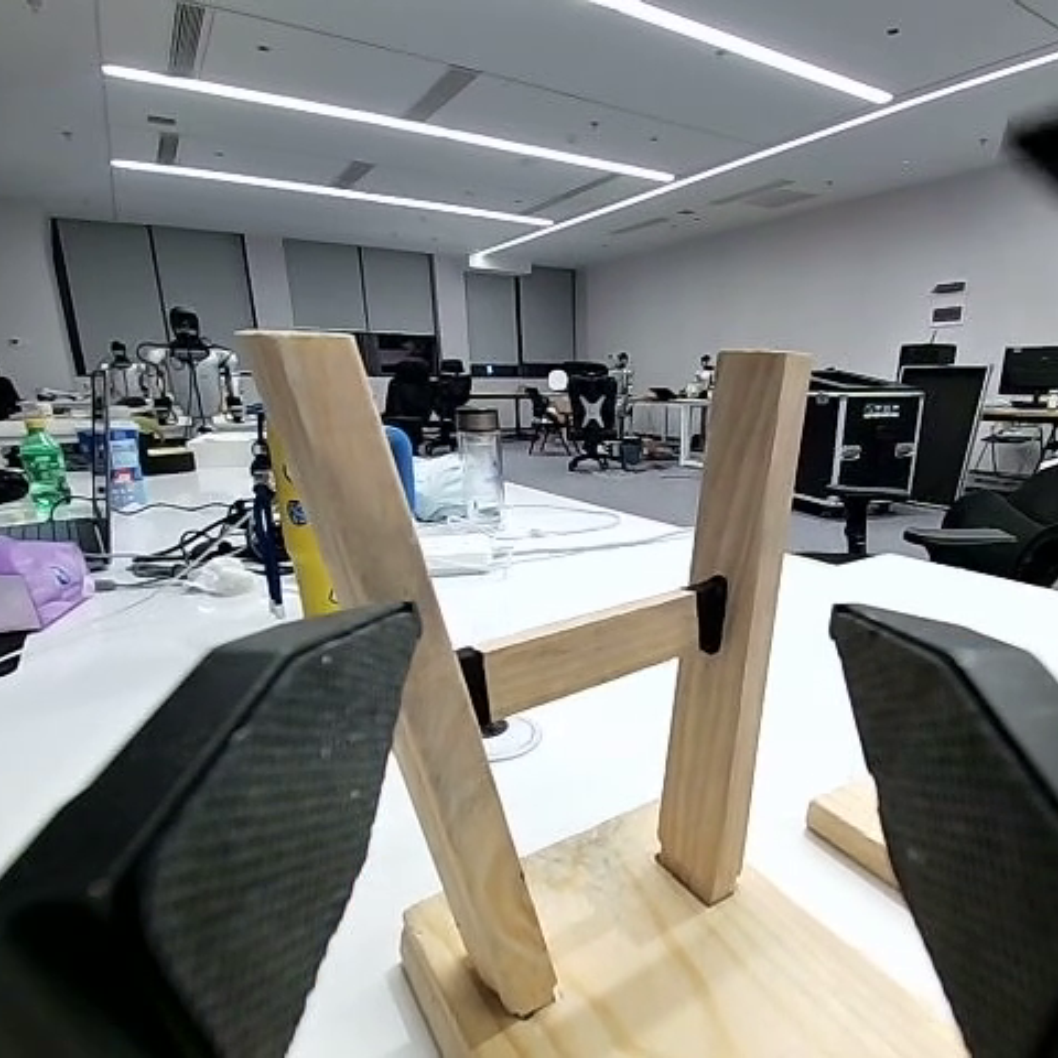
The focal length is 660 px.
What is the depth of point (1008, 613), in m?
0.642
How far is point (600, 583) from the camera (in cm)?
74.9
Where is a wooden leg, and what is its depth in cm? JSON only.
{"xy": [746, 494], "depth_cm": 25.8}
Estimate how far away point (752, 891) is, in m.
0.272
